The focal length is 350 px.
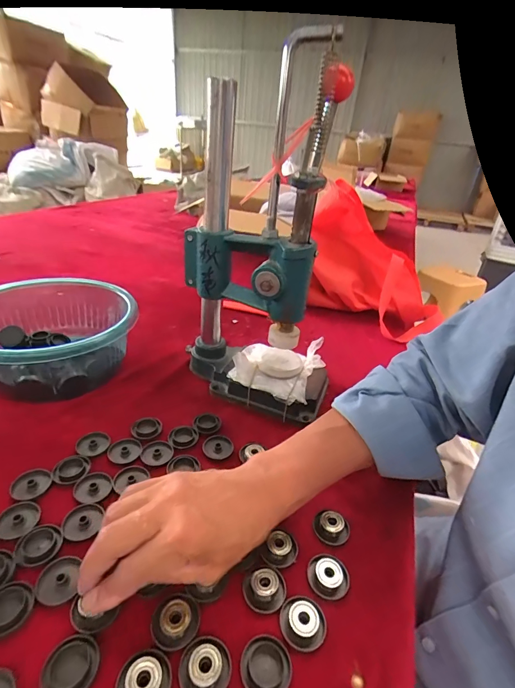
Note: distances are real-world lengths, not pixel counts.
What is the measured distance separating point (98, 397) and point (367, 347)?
1.515 feet

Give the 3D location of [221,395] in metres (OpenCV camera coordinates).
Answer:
(-0.047, 0.068, 0.466)

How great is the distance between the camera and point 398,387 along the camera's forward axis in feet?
1.162

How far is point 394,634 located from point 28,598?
0.268 m

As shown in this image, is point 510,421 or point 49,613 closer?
point 49,613

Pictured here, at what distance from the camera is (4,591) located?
255 millimetres

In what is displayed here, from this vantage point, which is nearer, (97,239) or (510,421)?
(510,421)

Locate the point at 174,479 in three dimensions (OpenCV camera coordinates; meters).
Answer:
(-0.063, 0.103, 0.266)

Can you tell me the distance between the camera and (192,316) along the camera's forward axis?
2.135 ft

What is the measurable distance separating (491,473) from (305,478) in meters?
0.158

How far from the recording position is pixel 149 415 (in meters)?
0.422

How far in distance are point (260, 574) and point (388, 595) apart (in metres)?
0.104

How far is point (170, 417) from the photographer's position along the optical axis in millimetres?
426

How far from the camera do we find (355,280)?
0.700 metres

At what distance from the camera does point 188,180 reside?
142.0 cm

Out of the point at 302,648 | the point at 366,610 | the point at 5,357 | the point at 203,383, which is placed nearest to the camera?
the point at 302,648

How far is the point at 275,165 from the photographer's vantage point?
36.1cm

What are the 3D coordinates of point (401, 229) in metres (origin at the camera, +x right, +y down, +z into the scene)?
(0.777, -0.613, 1.888)

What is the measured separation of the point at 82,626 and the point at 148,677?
0.192 feet

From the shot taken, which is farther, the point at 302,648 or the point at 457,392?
the point at 457,392

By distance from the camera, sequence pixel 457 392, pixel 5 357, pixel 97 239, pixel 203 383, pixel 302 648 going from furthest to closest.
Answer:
pixel 97 239
pixel 203 383
pixel 5 357
pixel 457 392
pixel 302 648

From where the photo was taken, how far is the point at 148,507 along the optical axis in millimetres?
247

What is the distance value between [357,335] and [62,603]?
1.887 feet
